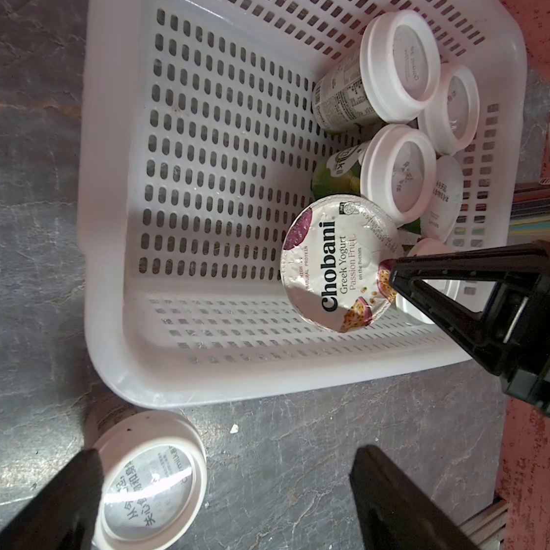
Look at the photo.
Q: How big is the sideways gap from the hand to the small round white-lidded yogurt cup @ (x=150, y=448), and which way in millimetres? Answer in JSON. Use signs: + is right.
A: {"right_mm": -40}
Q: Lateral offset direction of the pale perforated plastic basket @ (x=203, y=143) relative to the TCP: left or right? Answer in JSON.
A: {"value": "left"}
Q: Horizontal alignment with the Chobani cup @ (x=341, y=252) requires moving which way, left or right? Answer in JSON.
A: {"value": "right"}
